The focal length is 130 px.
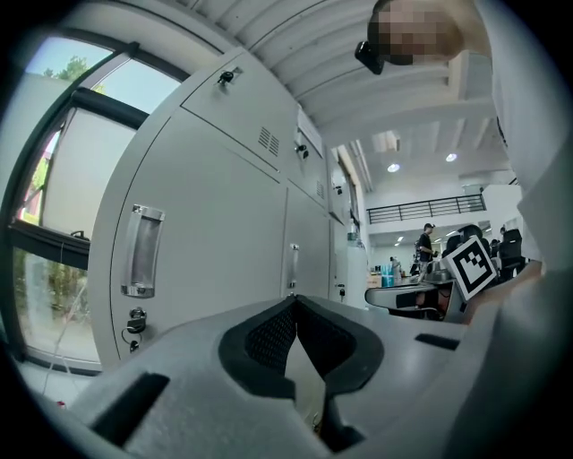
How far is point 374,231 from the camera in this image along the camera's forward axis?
5259 millimetres

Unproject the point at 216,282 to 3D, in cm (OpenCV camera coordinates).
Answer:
(-11.1, 8.2, 18.5)

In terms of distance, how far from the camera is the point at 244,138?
0.251 metres

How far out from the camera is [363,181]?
5.507 m

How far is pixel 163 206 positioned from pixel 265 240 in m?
0.186

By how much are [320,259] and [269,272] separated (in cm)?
25.0

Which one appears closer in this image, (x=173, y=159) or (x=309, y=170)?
(x=173, y=159)

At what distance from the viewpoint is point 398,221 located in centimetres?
470.8

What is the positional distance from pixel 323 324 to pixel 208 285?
6.93 inches

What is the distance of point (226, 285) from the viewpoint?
19.8 centimetres

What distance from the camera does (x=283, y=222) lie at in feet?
1.070

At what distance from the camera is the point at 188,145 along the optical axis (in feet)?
0.530

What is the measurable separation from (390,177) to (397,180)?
1.197 feet

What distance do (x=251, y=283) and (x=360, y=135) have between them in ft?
6.314

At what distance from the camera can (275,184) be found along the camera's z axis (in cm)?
31.6

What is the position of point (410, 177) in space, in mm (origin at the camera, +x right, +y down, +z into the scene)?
(5242, -2226, 4457)

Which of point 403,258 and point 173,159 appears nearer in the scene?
point 173,159

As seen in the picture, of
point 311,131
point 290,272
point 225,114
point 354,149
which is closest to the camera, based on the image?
point 225,114

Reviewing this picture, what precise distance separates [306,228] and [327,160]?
0.464 metres

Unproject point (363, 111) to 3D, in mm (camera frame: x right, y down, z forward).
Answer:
(901, -1417, 1191)

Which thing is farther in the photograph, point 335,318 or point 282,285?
point 282,285

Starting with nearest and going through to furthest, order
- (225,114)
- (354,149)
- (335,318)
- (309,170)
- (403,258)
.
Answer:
(335,318)
(225,114)
(309,170)
(354,149)
(403,258)

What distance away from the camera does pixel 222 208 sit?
20.7 cm
